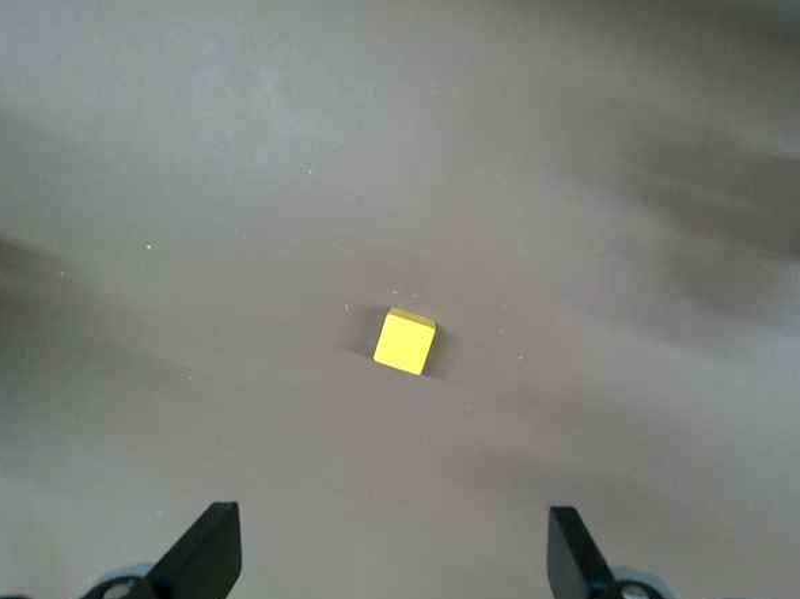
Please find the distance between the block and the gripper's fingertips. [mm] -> 353 mm
